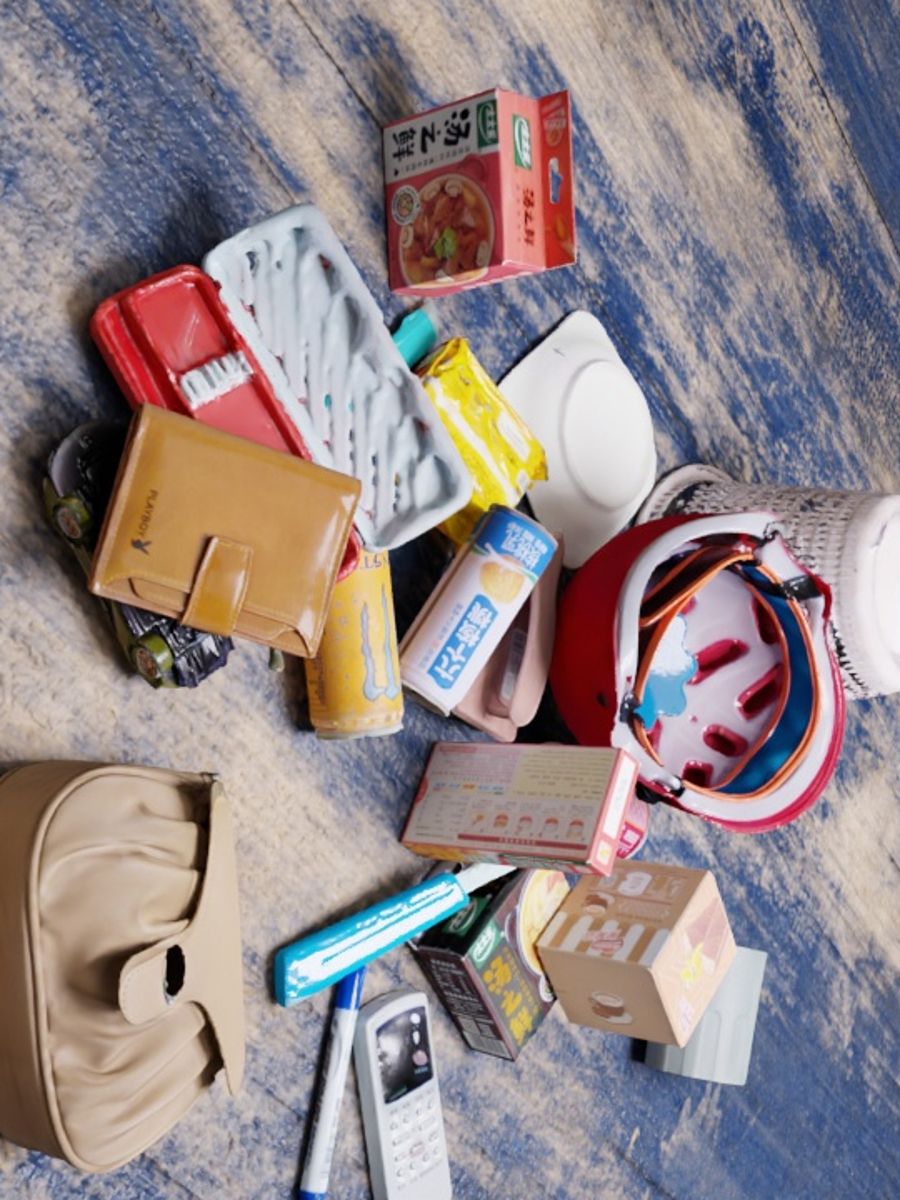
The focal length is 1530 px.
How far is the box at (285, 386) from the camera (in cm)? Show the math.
Edges: (217, 244), (386, 550)
Actual size ≈ 20.0 cm
Size in the image = √((386 - 217)² + (550 - 244)²) = 350 px
Distance = focal length × actual size / size in the image = 1530 × 20.0 / 350 = 87.4 cm
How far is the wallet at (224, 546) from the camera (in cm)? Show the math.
Edges: (110, 496), (342, 565)
Actual size ≈ 13.0 cm
Size in the image = √((342 - 110)² + (565 - 496)²) = 242 px
Distance = focal length × actual size / size in the image = 1530 × 13.0 / 242 = 82.2 cm
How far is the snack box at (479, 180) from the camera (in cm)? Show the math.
Edges: (480, 92), (480, 285)
Actual size ≈ 12.5 cm
Size in the image = 285 - 92 = 193 px
Distance = focal length × actual size / size in the image = 1530 × 12.5 / 193 = 99.1 cm
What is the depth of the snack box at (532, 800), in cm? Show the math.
Edges: (416, 792), (626, 814)
Actual size ≈ 13.5 cm
Size in the image = √((626 - 416)² + (814 - 792)²) = 211 px
Distance = focal length × actual size / size in the image = 1530 × 13.5 / 211 = 97.9 cm
